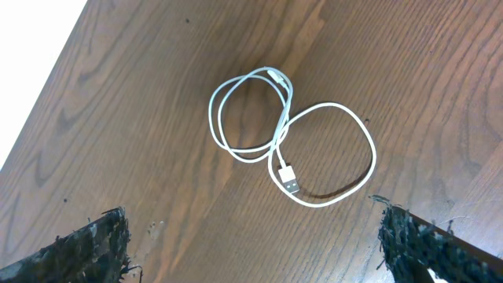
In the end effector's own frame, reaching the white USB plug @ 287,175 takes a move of 3.7 cm to the right, 6.8 cm down and 14.8 cm forward.
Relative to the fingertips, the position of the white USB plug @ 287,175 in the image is higher.
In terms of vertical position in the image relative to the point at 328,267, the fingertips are further up.
